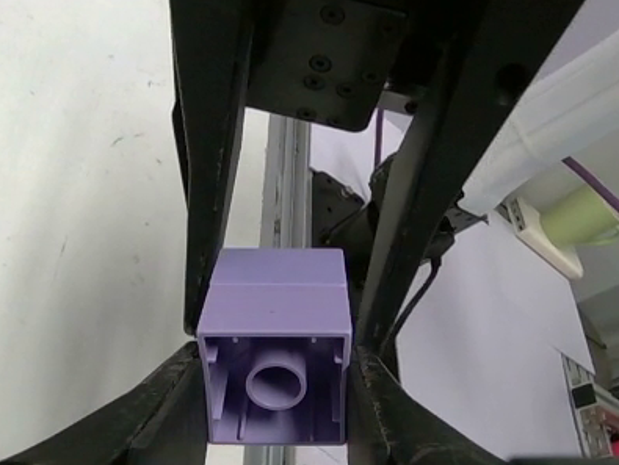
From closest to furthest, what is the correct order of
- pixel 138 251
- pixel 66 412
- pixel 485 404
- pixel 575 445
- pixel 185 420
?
1. pixel 185 420
2. pixel 66 412
3. pixel 138 251
4. pixel 485 404
5. pixel 575 445

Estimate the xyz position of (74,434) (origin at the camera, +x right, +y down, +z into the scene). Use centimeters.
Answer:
(-3.5, 3.0, 8.7)

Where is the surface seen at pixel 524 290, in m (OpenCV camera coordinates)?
(0.316, 0.086, 0.905)

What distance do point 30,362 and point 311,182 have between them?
0.349 metres

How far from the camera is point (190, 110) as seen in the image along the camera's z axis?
14.2 centimetres

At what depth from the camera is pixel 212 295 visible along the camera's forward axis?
138 mm

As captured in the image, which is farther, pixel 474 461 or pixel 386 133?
pixel 386 133

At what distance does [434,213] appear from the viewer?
0.489 feet

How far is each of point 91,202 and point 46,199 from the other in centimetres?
3.3

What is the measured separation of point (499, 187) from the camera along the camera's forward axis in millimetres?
487

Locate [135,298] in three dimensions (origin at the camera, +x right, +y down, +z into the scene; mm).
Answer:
(-118, 45, 414)

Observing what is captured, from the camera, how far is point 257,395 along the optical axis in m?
0.133

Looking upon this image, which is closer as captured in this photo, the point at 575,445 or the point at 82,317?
the point at 82,317

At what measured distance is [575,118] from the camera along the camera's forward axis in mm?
451

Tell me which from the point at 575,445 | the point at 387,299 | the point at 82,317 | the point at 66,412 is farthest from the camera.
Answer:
the point at 575,445

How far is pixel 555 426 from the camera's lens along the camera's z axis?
0.761 meters

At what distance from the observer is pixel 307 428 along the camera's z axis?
0.445 feet

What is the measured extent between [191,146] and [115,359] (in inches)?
10.68

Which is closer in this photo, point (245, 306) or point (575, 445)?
point (245, 306)

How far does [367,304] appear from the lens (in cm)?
16.0

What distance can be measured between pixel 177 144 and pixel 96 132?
0.323m

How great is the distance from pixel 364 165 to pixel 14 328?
475 mm

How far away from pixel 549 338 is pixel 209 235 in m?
0.839
